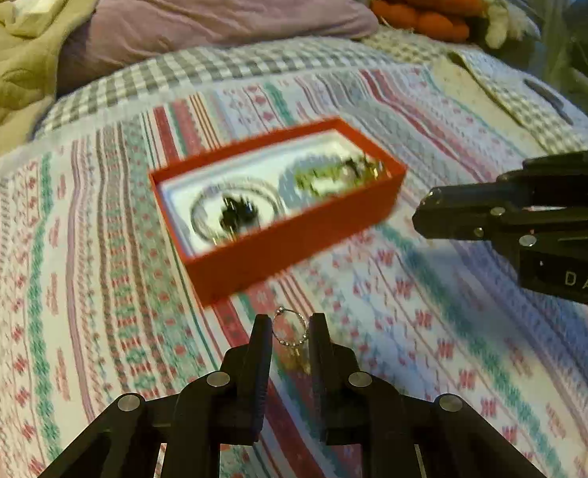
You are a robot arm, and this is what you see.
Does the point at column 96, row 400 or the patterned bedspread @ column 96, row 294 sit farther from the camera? The patterned bedspread @ column 96, row 294 is farther.
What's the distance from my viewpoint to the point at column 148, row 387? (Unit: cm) Approximately 15.5 centimeters.
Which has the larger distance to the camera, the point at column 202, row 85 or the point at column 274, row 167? The farther one is the point at column 202, row 85.
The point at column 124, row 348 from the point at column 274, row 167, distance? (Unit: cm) 19.1 centimeters
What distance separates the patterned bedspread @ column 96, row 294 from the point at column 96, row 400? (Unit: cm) Straight line: 8.8 centimeters.
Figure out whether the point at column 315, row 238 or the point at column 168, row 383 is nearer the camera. The point at column 168, row 383, by the look of it.
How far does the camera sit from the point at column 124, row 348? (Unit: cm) Somewhere near 16.8 centimeters.
